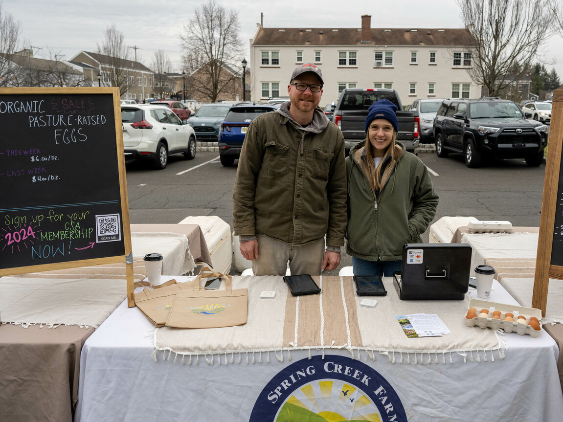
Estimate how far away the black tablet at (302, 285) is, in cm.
267.8
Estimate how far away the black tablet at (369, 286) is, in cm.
269.5
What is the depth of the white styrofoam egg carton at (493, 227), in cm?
395.2
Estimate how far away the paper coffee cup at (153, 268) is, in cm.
282.0
